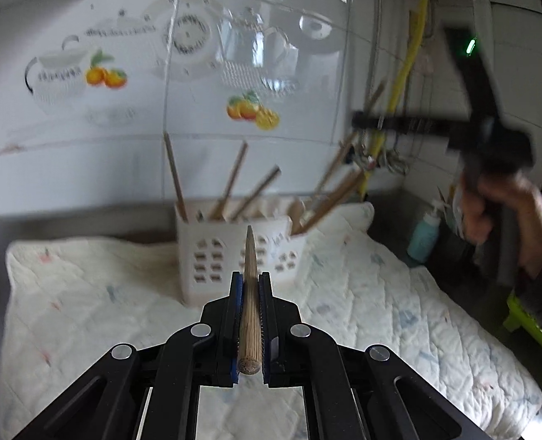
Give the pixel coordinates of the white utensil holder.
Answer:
[241,256]

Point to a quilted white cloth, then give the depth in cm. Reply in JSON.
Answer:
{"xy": [91, 287], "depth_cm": 32.7}

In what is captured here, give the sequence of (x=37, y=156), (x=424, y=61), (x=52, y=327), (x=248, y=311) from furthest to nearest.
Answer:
(x=424, y=61), (x=37, y=156), (x=52, y=327), (x=248, y=311)

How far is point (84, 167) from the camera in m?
0.310

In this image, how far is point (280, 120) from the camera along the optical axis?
0.436m

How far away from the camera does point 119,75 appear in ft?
0.908

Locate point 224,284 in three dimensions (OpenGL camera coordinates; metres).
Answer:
(-0.065, -0.092, -0.356)

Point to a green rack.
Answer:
(533, 329)

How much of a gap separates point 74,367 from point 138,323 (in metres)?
0.116

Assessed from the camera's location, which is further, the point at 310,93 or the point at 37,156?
the point at 310,93

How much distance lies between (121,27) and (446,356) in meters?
0.704

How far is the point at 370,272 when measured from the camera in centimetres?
49.9

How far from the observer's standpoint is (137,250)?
1.199 feet

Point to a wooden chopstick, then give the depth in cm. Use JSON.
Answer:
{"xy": [249, 300], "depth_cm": 10.6}

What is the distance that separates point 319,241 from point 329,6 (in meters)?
0.501

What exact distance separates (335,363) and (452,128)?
167 mm

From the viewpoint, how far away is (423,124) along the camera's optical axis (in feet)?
0.507

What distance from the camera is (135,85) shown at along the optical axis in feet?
0.970

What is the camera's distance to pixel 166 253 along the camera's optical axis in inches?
15.31

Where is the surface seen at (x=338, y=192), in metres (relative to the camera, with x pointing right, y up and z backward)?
(0.093, 0.037, -0.345)

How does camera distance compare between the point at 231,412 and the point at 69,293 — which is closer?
the point at 231,412
